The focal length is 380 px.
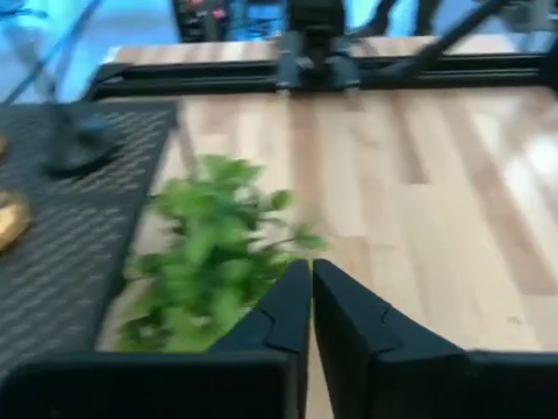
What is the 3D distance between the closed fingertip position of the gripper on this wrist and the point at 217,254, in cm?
14.9

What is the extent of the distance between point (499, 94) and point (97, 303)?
2.141 ft

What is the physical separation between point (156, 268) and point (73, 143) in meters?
0.15

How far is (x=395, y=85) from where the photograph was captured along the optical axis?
2.067 feet

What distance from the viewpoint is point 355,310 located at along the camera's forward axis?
0.07 m

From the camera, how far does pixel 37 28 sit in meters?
3.02

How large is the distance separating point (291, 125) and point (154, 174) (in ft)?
1.04

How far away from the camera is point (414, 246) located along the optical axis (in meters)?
0.42

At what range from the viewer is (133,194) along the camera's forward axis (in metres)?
0.29

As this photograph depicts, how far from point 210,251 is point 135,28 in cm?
319.1

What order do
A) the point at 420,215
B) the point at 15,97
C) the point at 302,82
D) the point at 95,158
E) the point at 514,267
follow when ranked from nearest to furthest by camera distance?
1. the point at 95,158
2. the point at 514,267
3. the point at 420,215
4. the point at 302,82
5. the point at 15,97

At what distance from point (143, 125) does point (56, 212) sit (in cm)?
11.4

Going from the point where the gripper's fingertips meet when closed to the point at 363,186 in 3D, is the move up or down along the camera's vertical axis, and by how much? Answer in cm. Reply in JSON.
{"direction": "up", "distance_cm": 4.9}

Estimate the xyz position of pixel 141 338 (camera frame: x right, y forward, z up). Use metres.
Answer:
(-0.104, 0.282, -0.097)

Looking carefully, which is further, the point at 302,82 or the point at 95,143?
the point at 302,82

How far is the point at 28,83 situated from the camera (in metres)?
2.47

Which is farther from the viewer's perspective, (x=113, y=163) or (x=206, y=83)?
(x=206, y=83)

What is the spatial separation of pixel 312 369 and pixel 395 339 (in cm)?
29.6

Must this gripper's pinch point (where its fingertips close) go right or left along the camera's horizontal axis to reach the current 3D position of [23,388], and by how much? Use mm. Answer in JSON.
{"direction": "left", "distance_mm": 34}

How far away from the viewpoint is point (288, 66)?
2.054 feet

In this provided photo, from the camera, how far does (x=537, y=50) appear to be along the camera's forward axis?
0.64 m

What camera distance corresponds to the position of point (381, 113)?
1.933ft

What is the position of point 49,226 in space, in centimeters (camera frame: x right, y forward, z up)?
(-16.8, 27.3, -1.2)

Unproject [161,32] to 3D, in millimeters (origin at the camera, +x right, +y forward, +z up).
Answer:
(-888, 2823, 1334)

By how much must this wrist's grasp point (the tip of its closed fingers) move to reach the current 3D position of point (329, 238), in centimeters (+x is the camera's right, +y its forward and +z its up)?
(4.8, 32.1, -1.2)

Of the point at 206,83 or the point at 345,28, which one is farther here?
the point at 206,83

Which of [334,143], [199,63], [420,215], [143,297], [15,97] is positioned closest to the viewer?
[143,297]
